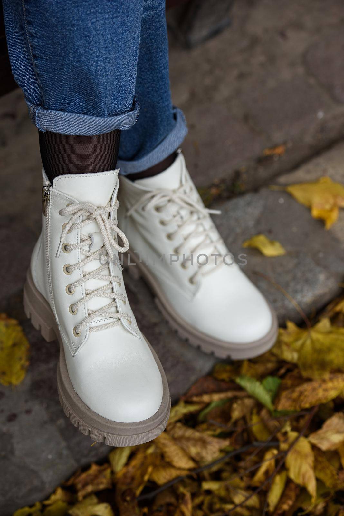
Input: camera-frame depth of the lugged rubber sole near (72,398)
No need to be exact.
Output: 64 centimetres
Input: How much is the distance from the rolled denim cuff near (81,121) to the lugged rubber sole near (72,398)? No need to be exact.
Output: 28 centimetres
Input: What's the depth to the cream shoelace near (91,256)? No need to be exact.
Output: 66 centimetres
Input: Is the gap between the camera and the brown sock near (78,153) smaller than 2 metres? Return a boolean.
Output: true
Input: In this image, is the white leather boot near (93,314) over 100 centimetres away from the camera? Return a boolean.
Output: false
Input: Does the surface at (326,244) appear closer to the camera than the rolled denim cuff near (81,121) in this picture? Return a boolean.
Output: false
